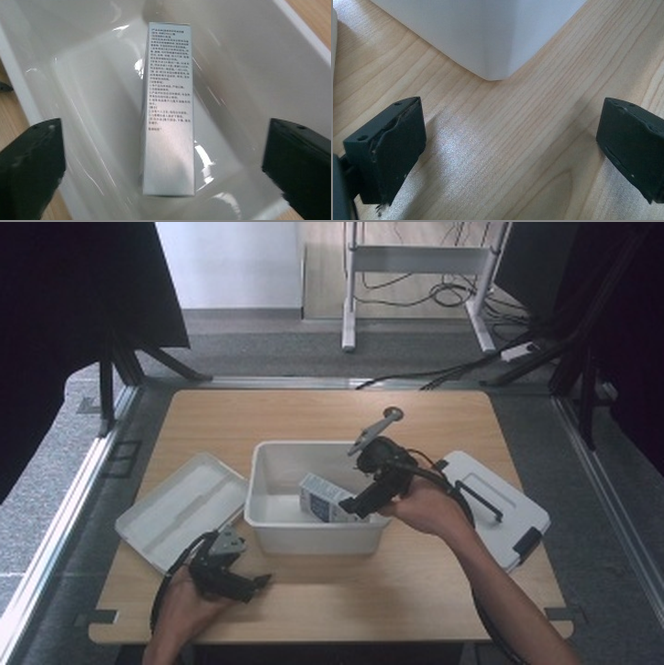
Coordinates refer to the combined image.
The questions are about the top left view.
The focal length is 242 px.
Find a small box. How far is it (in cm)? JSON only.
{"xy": [168, 107], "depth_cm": 16.7}
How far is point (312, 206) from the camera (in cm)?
7.2
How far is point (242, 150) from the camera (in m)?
0.258
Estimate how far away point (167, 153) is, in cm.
15.7
